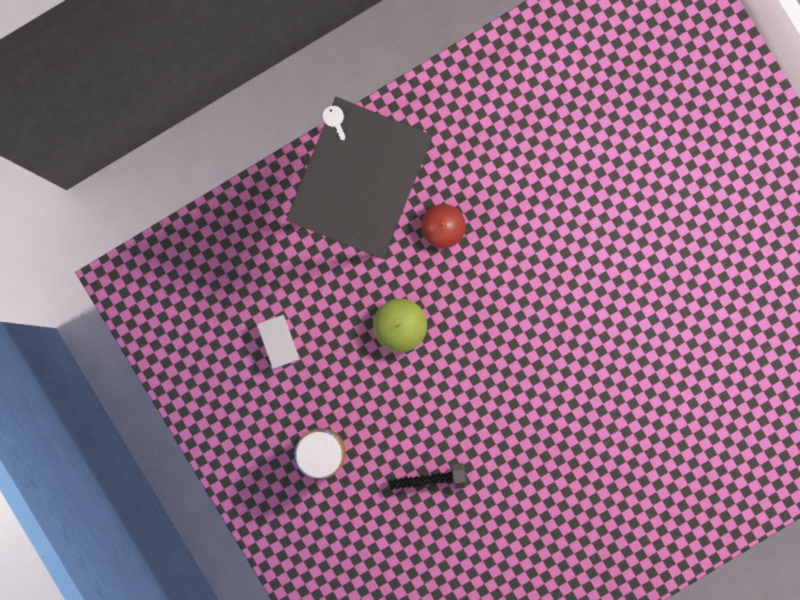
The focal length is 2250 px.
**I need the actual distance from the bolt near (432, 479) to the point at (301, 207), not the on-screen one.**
0.48 metres

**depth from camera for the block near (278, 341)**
3.23 metres

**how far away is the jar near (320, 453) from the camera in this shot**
3.14 metres

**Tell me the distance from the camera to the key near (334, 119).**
3.00 metres

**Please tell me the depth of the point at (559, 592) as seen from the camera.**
3.25 metres

